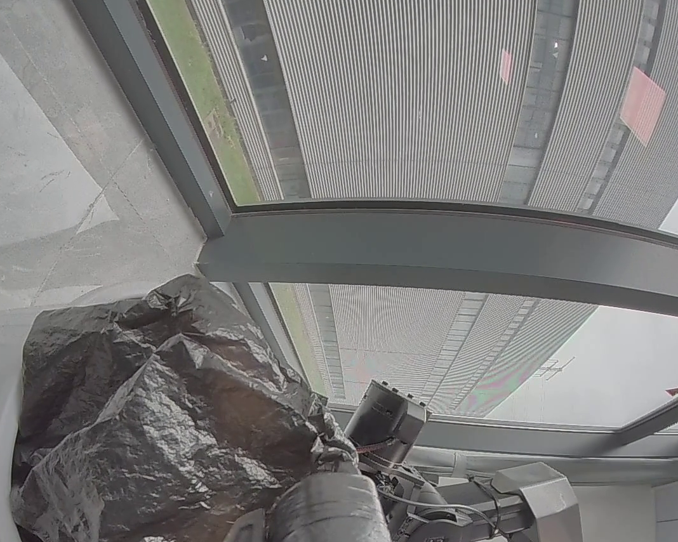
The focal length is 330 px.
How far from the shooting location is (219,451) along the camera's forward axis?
8.1cm

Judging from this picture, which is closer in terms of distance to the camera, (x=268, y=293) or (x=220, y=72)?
(x=220, y=72)

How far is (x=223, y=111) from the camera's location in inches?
20.86

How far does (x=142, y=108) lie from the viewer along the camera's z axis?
43.8 cm

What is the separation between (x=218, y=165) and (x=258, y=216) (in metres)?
0.132

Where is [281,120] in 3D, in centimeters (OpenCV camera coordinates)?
(-8.7, -25.6, 54.2)

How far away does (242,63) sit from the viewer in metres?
0.465

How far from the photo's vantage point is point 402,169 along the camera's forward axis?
1.963ft

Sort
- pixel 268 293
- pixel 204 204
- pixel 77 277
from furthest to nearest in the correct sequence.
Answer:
1. pixel 268 293
2. pixel 204 204
3. pixel 77 277

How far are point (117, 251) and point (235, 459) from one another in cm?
45.0

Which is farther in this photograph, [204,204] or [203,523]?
[204,204]

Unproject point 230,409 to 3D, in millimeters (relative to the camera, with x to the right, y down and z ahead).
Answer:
(-31, 40, 85)

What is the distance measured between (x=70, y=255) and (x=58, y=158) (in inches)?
4.85

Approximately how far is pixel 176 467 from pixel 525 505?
0.322 m

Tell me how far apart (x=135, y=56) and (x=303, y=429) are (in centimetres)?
53.7

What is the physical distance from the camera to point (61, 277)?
312mm

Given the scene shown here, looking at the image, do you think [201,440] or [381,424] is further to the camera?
[381,424]

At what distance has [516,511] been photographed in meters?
0.241

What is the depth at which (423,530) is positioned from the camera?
0.682ft

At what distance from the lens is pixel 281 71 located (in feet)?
1.560

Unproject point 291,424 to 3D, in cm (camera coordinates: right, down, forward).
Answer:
(-1.3, 4.4, 8.8)

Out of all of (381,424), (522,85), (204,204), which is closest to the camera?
(381,424)

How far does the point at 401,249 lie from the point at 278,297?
18.47 inches
